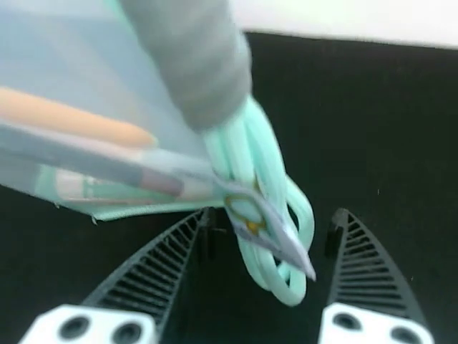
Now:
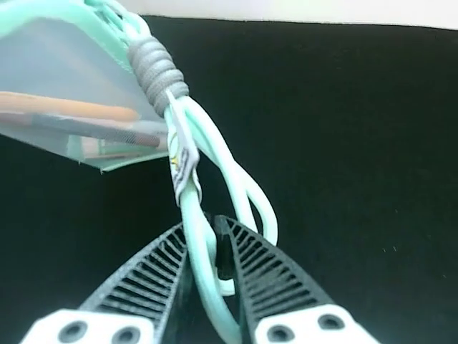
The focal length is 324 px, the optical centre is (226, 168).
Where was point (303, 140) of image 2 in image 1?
[425, 228]
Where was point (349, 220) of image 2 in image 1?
out of view
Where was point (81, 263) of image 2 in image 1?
out of view
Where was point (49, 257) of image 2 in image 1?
out of view
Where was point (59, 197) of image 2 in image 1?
[30, 263]
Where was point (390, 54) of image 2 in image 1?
out of view
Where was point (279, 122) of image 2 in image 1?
[379, 190]
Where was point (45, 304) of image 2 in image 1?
out of view
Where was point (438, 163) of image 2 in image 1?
out of view
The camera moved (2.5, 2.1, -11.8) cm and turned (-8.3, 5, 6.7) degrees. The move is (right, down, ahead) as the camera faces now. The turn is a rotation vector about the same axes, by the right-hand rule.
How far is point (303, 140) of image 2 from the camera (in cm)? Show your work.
In image 1: (425, 228)
Lens distortion: small
With the camera's turn undone = (425, 228) rotated by (8.3, -5, -6.7) degrees = (389, 158)
Parallax in x = 389 - 303 = 86 px
Pixels from centre = 389 - 226 = 163 px
Depth = (focal length × move right - pixels from centre × move ahead) / parallax = (324 × 2.5 - 163 × (-11.8)) / 86 = (810 - (-1923.4)) / 86 = 2733.4 / 86 = 31.8 cm
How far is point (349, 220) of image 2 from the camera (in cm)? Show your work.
In image 1: out of view, so can't triangulate
Depth ≈ 27.4 cm
